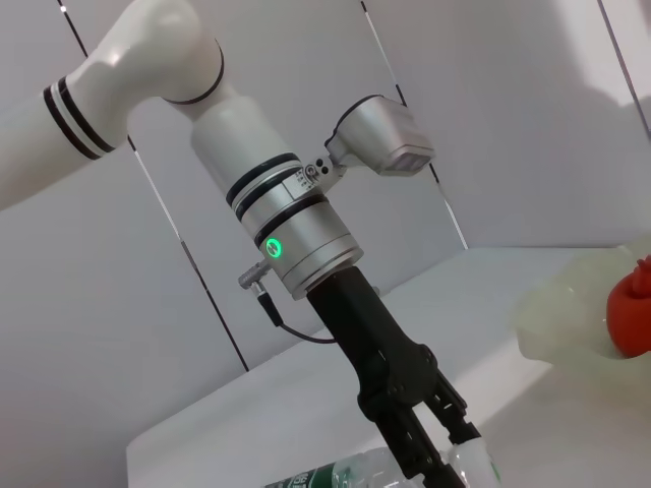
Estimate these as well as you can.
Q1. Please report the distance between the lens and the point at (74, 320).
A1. 83 centimeters.

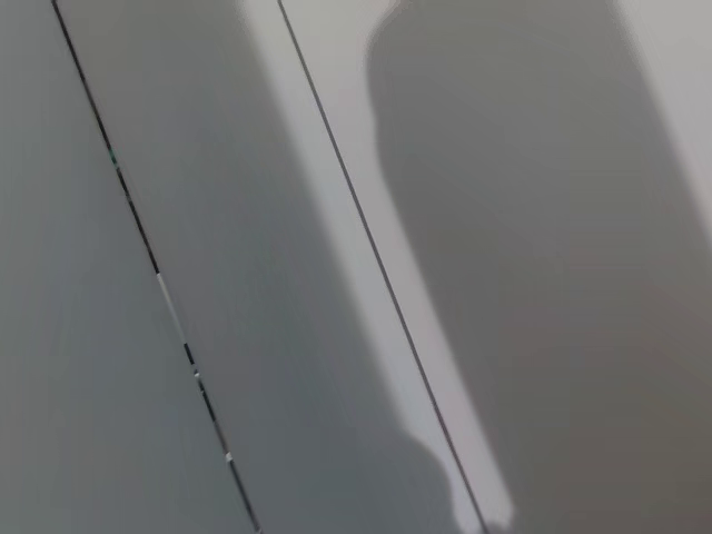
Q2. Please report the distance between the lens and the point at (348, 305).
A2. 59 centimeters.

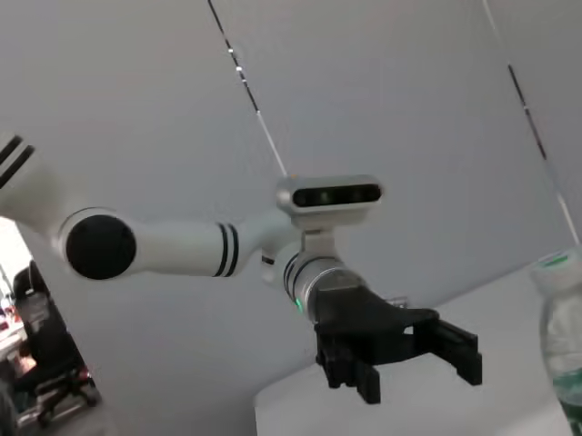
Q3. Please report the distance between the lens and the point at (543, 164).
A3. 91 centimeters.

